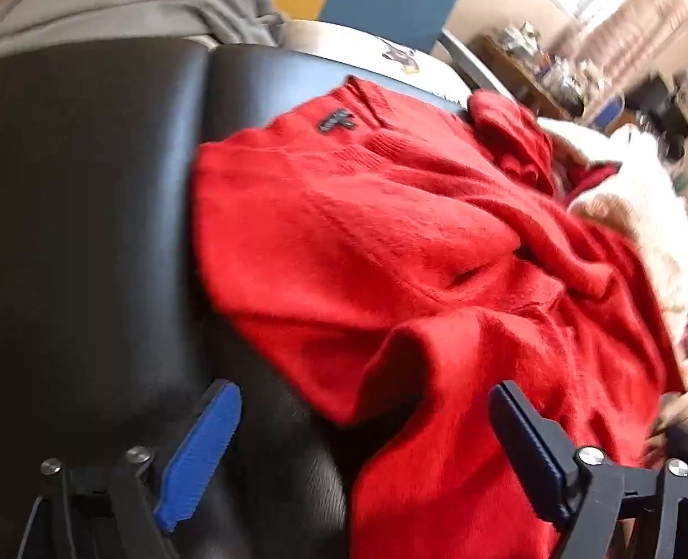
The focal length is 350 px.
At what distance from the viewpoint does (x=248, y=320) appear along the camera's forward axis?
0.552 feet

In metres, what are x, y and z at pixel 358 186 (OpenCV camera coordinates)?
(0.009, -0.061, 0.221)

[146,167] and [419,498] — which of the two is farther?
[146,167]

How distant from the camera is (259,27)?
1.838 feet

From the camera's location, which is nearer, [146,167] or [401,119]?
[146,167]

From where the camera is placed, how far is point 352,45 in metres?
0.616

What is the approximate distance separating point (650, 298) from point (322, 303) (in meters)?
0.395

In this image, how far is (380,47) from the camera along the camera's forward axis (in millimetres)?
646

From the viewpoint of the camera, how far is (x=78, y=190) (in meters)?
0.168

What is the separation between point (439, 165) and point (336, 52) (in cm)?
49.6

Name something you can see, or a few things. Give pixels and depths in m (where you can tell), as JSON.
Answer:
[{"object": "red knitted sweater", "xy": [392, 252], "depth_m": 0.191}, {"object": "black leather seat", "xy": [55, 206]}, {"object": "cream cable-knit sweater", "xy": [638, 185]}]

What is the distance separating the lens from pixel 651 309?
293mm

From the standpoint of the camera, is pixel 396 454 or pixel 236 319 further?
pixel 236 319

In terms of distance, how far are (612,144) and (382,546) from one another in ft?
2.010

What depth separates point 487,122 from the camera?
1.270 feet

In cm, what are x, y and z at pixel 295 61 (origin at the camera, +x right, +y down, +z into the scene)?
(-5.8, -25.0, 33.9)

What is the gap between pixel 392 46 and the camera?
67.0 cm

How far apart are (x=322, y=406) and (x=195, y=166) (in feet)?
0.549
